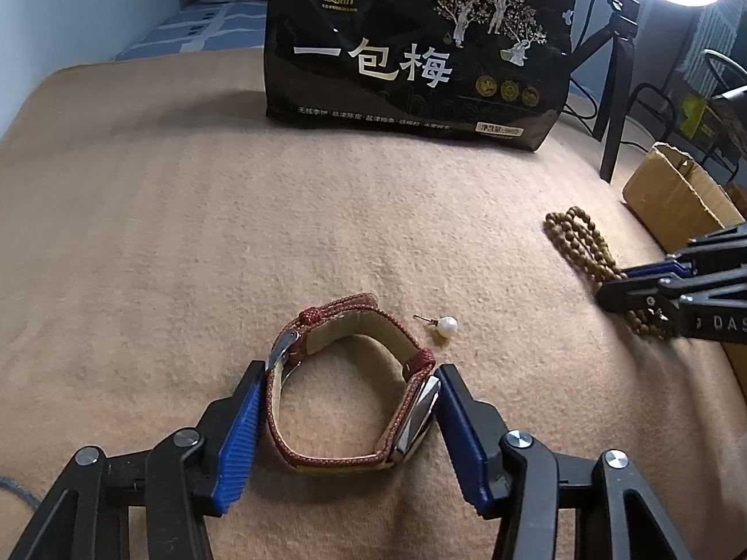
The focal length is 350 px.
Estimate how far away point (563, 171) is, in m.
0.256
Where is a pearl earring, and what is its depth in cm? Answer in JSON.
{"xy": [445, 326], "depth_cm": 13.9}
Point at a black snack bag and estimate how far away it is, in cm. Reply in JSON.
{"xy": [391, 29], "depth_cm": 19.1}
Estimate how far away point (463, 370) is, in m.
0.133
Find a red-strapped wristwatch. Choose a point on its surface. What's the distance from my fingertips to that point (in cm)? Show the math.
Where the fingertips would meet: at (349, 372), depth ≈ 13.1 cm
Red-strapped wristwatch: at (315, 328), depth ≈ 11.8 cm
Ahead = object depth - fingertip depth = 11.8 - 13.1 = -1.3 cm
Right of the fingertips ≈ -1.2 cm
Down from the fingertips ≈ -1.9 cm
Distance = sqrt(ahead^2 + right^2 + down^2) = sqrt((-1.3)^2 + (-1.2)^2 + (-1.9)^2) = 2.6 cm
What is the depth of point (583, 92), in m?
0.550
